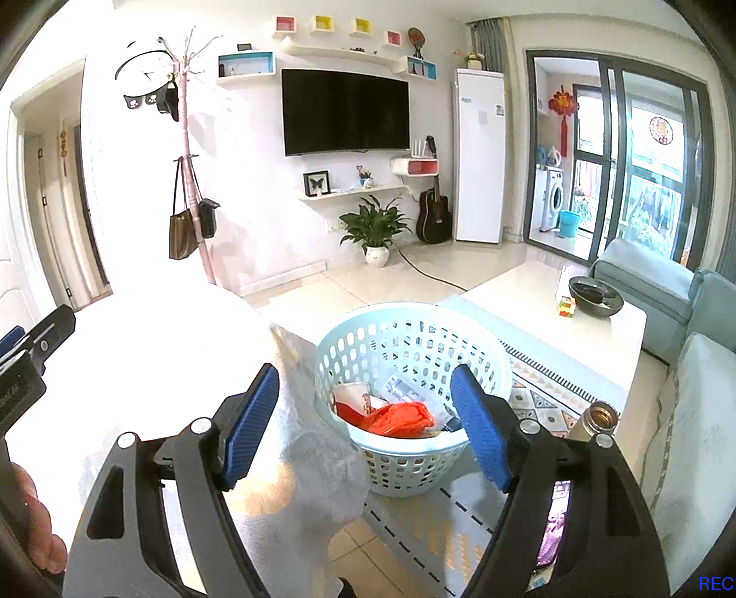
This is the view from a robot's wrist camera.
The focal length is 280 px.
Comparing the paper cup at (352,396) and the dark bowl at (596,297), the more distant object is the dark bowl.
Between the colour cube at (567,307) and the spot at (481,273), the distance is 128 centimetres.
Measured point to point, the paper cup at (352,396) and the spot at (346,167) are 190 centimetres apart.
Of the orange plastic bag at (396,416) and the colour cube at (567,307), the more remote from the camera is the colour cube.
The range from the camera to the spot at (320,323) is 158 centimetres.
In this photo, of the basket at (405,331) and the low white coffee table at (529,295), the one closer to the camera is the basket.
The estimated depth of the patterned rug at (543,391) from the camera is 57 centimetres.
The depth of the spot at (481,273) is 208 centimetres.
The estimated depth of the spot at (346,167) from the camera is 196 centimetres.
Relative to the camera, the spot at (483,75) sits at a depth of 176 centimetres.
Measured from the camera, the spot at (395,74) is 178 centimetres away.
